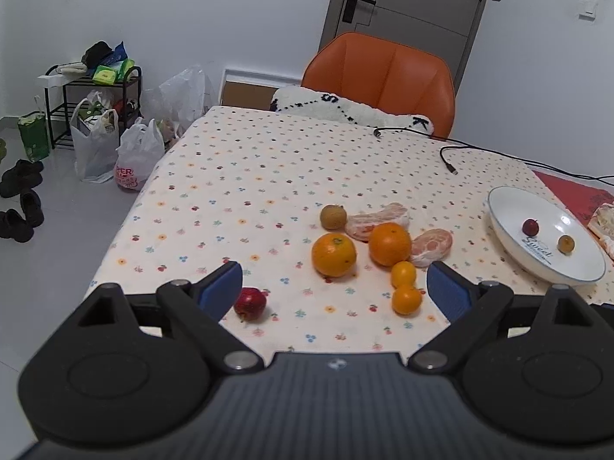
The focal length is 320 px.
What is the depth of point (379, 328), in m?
0.234
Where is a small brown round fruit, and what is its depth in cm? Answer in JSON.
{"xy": [565, 244], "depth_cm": 36.9}
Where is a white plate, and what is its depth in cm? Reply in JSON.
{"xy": [512, 205], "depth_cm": 42.9}
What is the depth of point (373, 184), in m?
0.429
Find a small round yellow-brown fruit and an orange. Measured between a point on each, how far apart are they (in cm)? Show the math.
Small round yellow-brown fruit: at (333, 217), depth ≈ 31.8 cm
Orange: at (333, 254), depth ≈ 25.7 cm
Offset across the image ≈ 2.5 cm
Depth offset = 31.8 - 25.7 = 6.1 cm
Distance = sqrt(offset across the image^2 + depth offset^2) = sqrt(2.5^2 + 6.1^2) = 6.6 cm
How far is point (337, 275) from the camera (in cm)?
26.3
